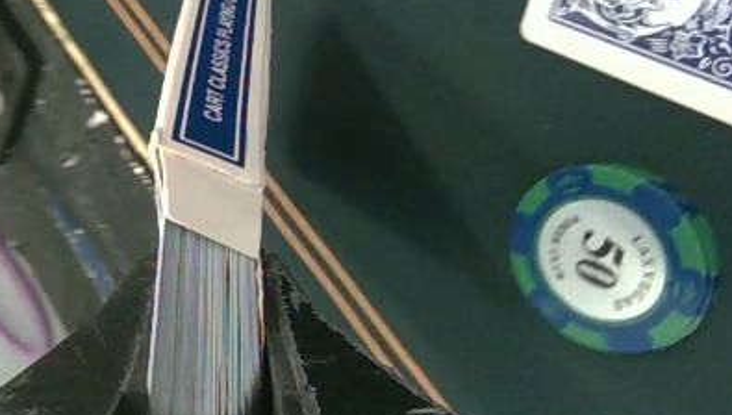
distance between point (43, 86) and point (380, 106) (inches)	6.8
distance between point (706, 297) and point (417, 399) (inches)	4.0
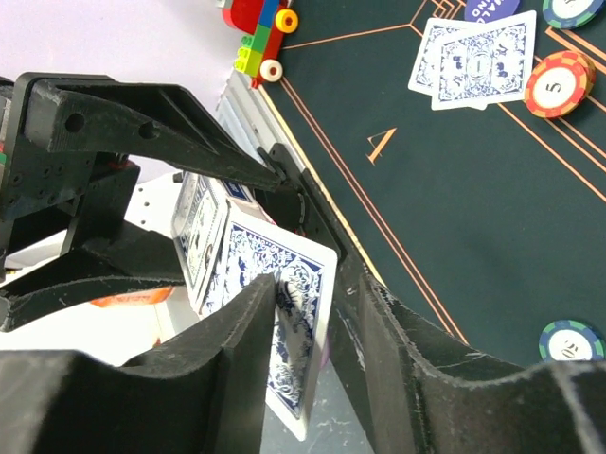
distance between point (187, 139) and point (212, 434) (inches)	6.1
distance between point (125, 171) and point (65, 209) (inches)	1.4
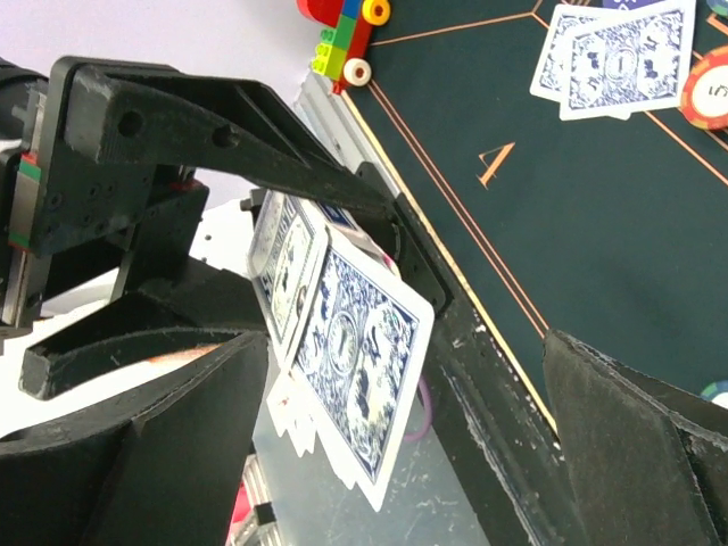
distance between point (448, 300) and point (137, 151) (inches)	13.0
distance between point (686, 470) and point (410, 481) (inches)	17.7
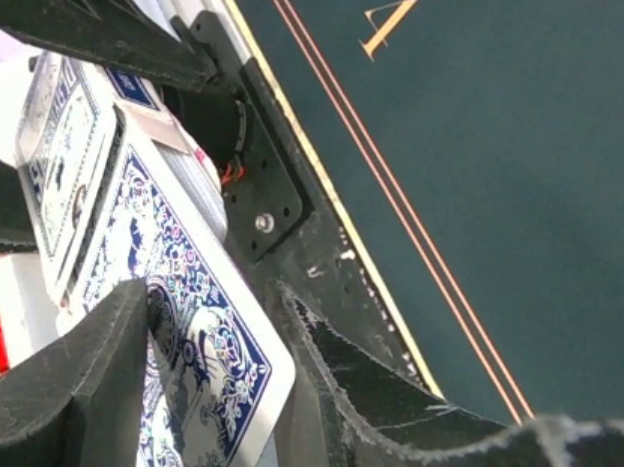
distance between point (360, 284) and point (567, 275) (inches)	4.8
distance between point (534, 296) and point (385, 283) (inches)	3.5
